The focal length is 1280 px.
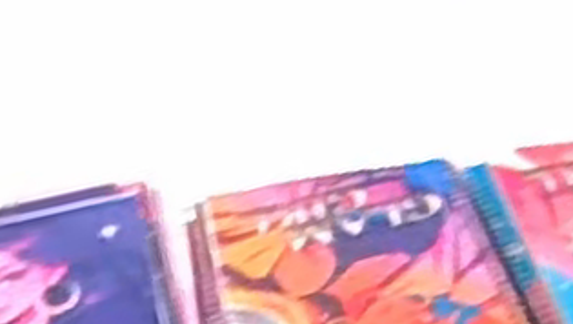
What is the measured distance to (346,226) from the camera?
0.72 meters

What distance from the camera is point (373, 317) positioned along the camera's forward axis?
65.1cm

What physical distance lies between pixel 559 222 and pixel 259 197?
0.572ft

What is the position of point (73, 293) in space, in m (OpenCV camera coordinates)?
(-0.110, 0.069, 0.680)

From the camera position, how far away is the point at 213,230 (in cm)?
72.0

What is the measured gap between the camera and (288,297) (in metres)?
0.67

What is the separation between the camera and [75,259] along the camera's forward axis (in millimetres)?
702

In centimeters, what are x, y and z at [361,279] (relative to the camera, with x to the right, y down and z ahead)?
(4.0, 6.3, 68.0)

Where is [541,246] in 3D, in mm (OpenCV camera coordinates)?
(139, 46, 685)

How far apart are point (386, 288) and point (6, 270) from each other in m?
0.20

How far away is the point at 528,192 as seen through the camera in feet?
2.38

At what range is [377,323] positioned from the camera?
2.127 feet

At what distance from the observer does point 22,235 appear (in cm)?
73.1

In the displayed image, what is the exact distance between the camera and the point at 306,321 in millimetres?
649

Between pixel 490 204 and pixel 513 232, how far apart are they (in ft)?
0.09
